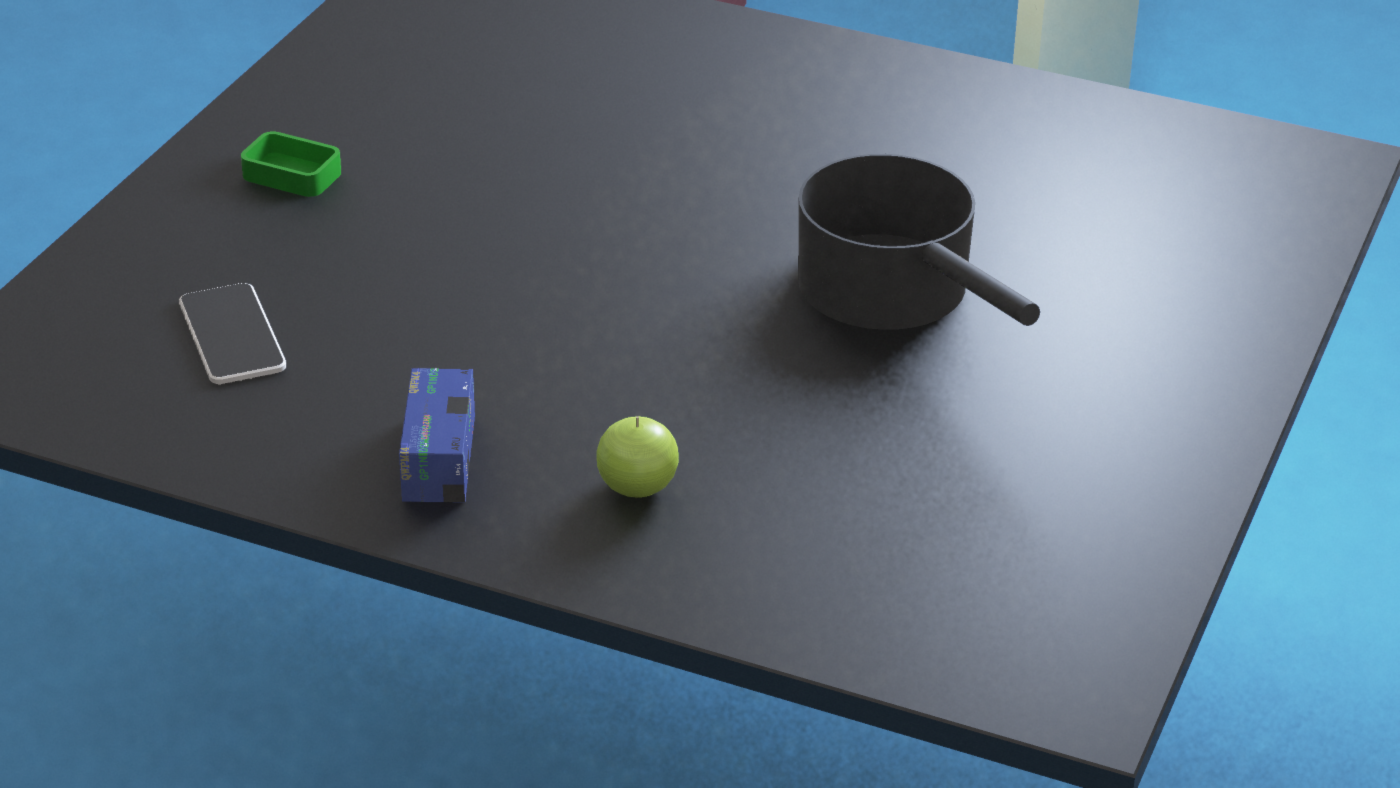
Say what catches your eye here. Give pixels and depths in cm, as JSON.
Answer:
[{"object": "phone", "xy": [232, 333], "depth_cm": 267.4}, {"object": "tray", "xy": [291, 164], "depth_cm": 293.1}]

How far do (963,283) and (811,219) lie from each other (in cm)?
17.4

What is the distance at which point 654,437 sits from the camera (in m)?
2.460

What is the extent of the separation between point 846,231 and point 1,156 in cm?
185.7

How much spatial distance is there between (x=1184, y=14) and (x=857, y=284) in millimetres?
2125

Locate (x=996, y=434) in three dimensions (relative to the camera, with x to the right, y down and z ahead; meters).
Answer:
(0.270, 0.037, 2.574)

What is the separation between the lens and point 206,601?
134.40 inches

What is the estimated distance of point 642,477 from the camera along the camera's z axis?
2454mm

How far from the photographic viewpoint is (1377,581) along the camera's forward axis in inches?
136.67

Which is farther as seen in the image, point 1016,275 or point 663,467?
point 1016,275

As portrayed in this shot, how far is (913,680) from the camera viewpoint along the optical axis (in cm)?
230.3

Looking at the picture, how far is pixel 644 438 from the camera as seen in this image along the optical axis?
8.058 ft

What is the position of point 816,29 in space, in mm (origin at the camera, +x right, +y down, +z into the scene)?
(131, -411, 3184)

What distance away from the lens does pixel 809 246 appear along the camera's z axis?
8.868 ft

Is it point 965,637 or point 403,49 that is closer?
point 965,637

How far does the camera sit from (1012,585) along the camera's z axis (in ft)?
7.881

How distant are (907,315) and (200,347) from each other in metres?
0.670

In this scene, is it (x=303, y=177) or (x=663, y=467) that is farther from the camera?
(x=303, y=177)
